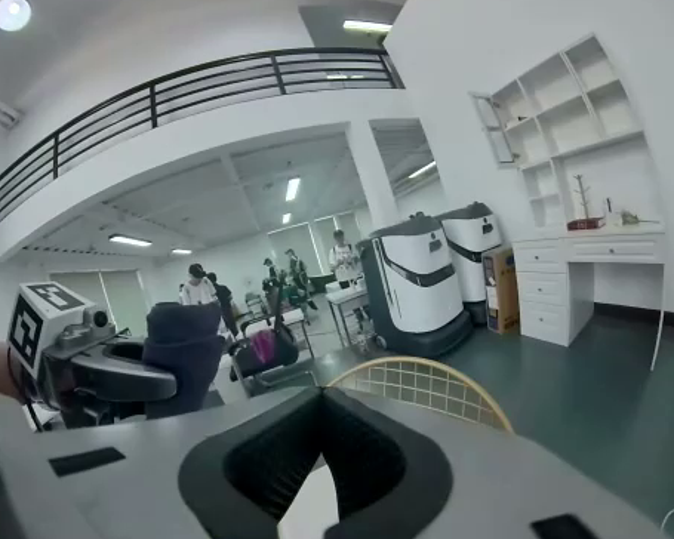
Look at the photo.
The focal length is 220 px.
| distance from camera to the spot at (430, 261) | 1.62 m |
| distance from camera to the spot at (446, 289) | 1.66 m |
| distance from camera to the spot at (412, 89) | 2.41 m |
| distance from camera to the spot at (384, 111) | 2.43 m |
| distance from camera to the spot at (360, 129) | 2.35 m |
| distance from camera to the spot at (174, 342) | 0.16 m |
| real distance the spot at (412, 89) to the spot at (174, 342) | 3.49 m |
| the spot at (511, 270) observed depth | 1.54 m |
